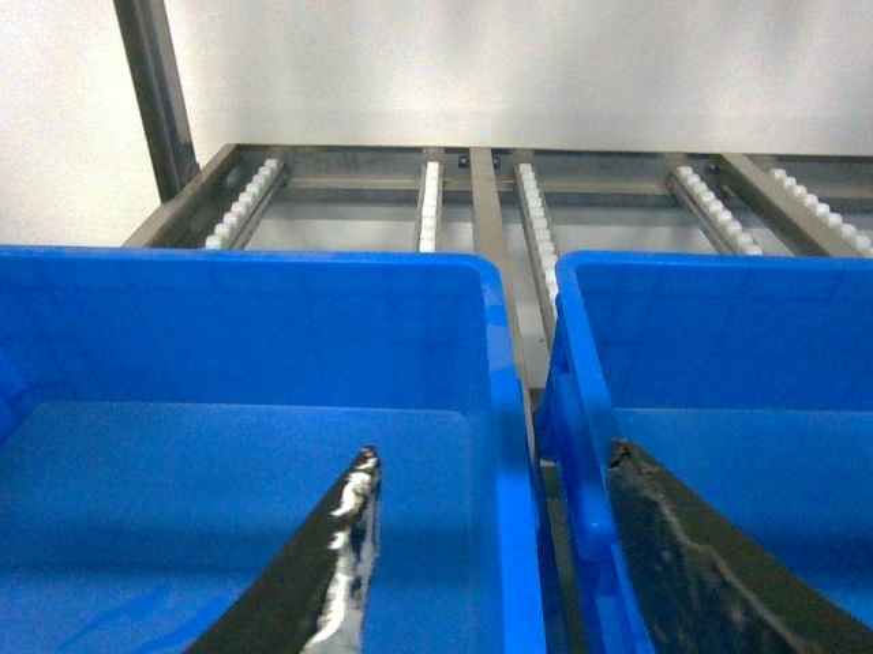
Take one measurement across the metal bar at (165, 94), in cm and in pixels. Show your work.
Physical size ≈ 6.6 cm
Edge pixels: (138, 101), (182, 91)
Size in pixels = √((182 − 138)² + (101 − 91)²) = 45 px
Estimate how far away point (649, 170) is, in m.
1.000
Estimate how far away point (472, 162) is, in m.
0.920
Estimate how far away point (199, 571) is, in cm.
38.5
